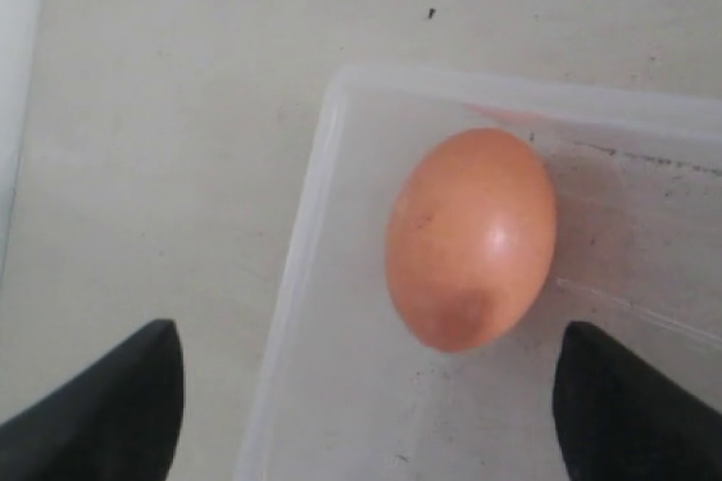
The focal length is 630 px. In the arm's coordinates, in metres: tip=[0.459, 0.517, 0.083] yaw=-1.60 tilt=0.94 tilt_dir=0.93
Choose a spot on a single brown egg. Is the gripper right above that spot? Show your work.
Single brown egg: pixel (471, 237)
Going straight down, the gripper lands at: (498, 352)
Error right in the image ≈ 0.002 m
Error up in the image ≈ 0.025 m
Image right, in the arm's axes = (cos(yaw), sin(yaw)) = (cos(-1.60), sin(-1.60)) = (-0.029, -1.000)
Image up, in the arm's axes = (-sin(yaw), cos(yaw)) = (1.000, -0.029)
Move = error right × image right + error up × image up = 0.002 × (-0.029, -1.000) + 0.025 × (1.000, -0.029) = (0.025, -0.003) m
Goal = tip + move = (0.459, 0.517) + (0.025, -0.003) = (0.484, 0.514) m
Distance to move = √(0.025² + (-0.003)²) = 0.025 m
Lined up (within 0.02 m)? 0.025 ≥ 0.02, so no
